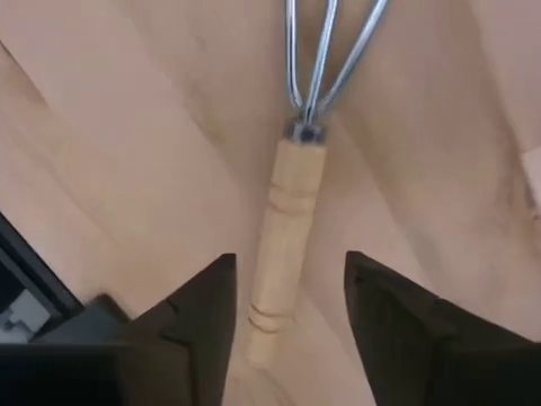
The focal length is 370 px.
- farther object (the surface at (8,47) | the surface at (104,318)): the surface at (104,318)
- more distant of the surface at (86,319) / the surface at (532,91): the surface at (86,319)
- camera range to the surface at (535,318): 15.2 centimetres
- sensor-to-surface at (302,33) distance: 12.0 centimetres
